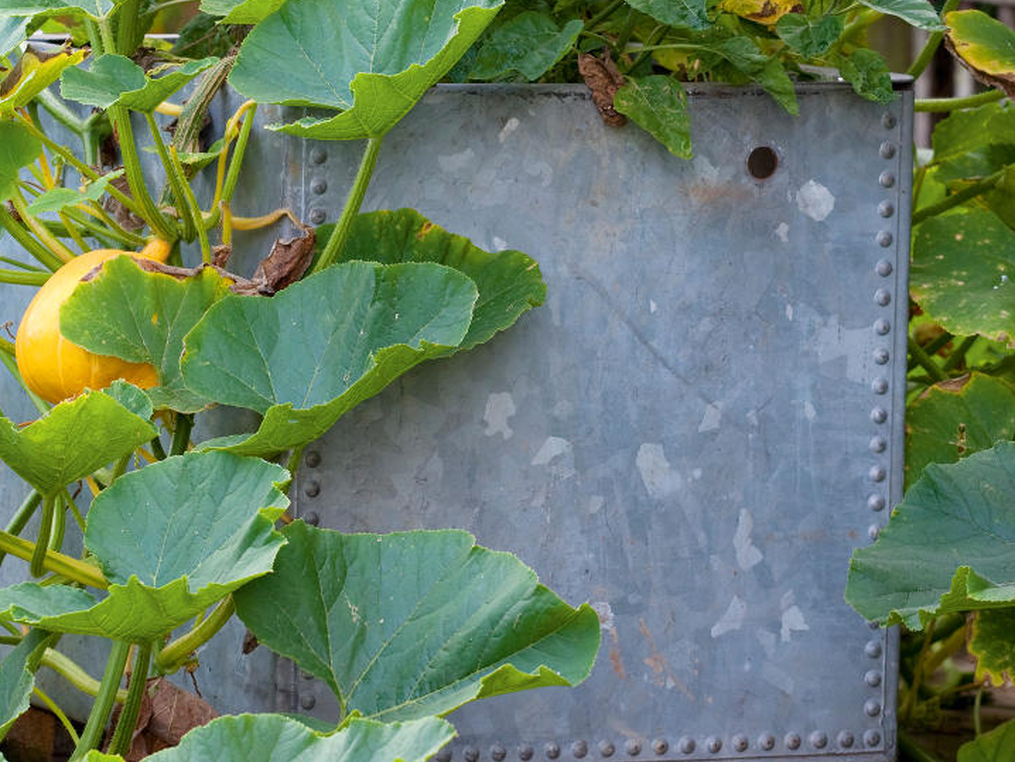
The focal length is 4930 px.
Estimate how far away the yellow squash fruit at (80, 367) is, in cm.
442.5
